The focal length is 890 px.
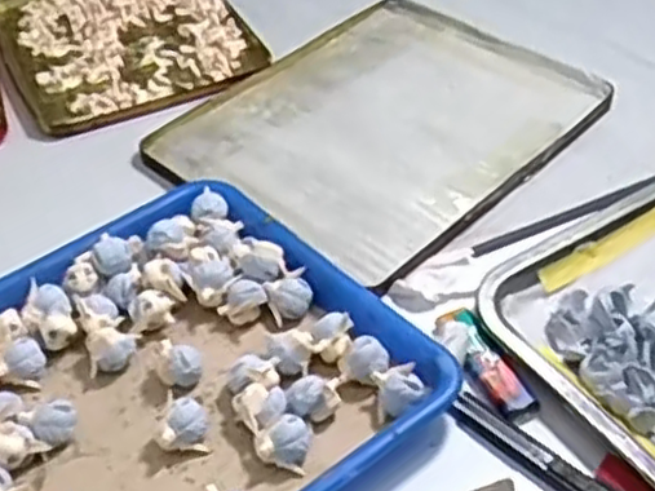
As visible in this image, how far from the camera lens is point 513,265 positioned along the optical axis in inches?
21.58

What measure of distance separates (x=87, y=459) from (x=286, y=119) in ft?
1.027

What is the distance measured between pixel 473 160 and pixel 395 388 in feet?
0.703

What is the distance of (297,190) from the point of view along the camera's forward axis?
0.616 metres

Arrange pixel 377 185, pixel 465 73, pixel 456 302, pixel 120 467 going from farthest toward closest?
pixel 465 73
pixel 377 185
pixel 456 302
pixel 120 467

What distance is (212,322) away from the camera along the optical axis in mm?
533

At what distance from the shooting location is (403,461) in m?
0.473

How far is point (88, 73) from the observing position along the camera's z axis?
0.726 meters

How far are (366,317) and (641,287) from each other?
0.541 ft

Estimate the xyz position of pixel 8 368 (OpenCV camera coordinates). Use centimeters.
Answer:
(-17.8, 6.9, 49.6)

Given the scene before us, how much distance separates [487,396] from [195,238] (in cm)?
20.1

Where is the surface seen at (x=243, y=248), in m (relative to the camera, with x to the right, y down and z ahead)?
(-0.052, 0.002, 0.550)

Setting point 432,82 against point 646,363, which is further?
point 432,82

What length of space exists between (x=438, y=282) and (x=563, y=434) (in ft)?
0.406

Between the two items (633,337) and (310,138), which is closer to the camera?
(633,337)

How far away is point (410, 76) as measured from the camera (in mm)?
698

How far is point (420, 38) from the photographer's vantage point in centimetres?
72.9

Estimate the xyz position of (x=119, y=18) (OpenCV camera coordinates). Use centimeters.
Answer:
(-18.3, -19.9, 78.0)

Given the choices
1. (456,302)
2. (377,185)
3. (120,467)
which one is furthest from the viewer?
(377,185)

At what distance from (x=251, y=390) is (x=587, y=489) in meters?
0.178

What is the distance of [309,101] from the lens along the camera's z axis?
693mm

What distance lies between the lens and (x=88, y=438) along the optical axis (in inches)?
18.86
